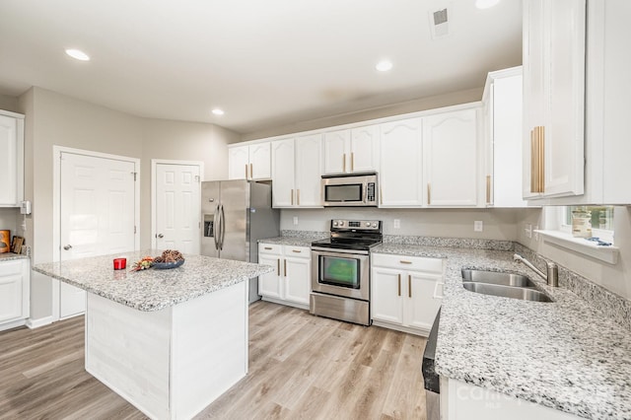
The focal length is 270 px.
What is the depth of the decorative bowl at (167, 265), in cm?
200.0
